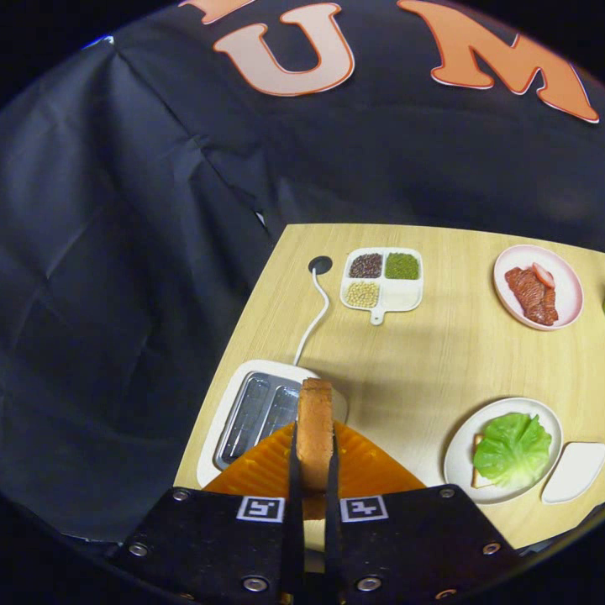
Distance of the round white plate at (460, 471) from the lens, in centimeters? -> The range from the camera to the round white plate at (460, 471) is 29.7 cm.
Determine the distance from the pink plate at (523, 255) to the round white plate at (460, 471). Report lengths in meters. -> A straight line from the pink plate at (523, 255) to the round white plate at (460, 471) would be 0.488 m long.
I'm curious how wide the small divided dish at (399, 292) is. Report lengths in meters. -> The physical width of the small divided dish at (399, 292) comes out to 0.157 m.
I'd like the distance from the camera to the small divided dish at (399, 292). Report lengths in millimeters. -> From where the picture was taken, the small divided dish at (399, 292) is about 489 mm away.
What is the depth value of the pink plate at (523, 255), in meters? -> The pink plate at (523, 255) is at a depth of 0.448 m.
